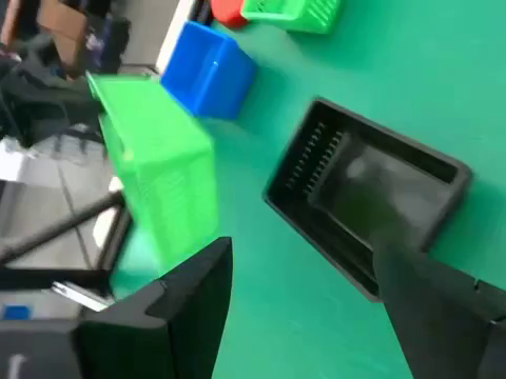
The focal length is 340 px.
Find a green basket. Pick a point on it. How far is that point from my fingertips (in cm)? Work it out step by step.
Where the fingertips would meet: at (303, 250), depth ≈ 10.9 cm
Green basket: at (295, 15), depth ≈ 36.0 cm
Forward = object depth − fingertip depth = 36.0 − 10.9 = 25.1 cm
Right of the fingertips ≈ 1.6 cm
Down from the fingertips ≈ -20.6 cm
Total distance = √(forward² + right² + down²) = √(25.1² + 1.6² + (-20.6)²) = 32.5 cm
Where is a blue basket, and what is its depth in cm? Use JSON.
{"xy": [203, 96], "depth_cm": 45.5}
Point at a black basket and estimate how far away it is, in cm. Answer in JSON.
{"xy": [366, 187], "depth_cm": 32.7}
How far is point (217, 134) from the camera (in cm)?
53.9
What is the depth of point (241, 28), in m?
0.542
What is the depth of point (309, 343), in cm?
34.7
